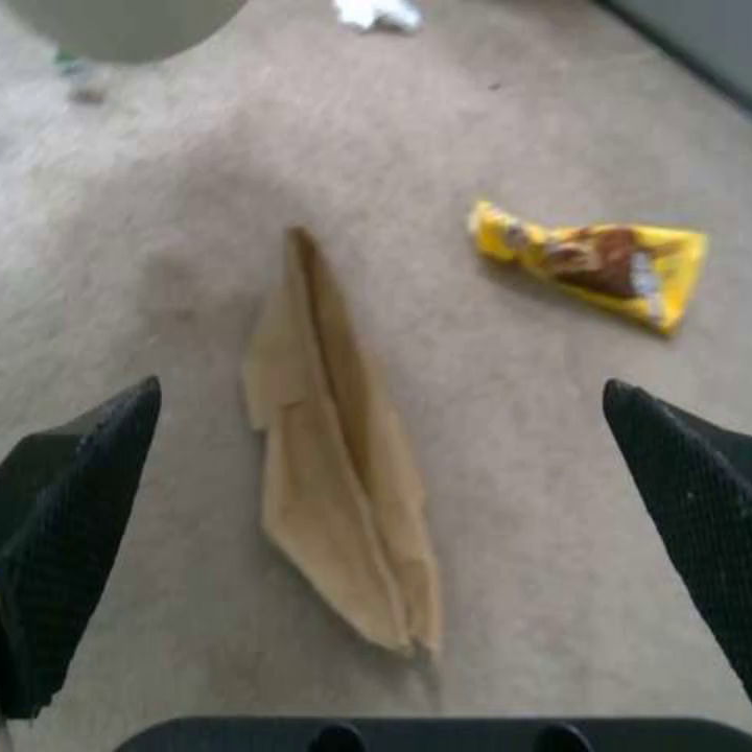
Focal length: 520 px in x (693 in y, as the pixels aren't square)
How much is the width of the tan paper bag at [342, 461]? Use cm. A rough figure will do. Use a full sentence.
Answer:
The real width of the tan paper bag at [342, 461] is roughly 9 centimetres.
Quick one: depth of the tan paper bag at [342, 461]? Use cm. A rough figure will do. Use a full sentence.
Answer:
The camera is separated from the tan paper bag at [342, 461] by 29 centimetres.
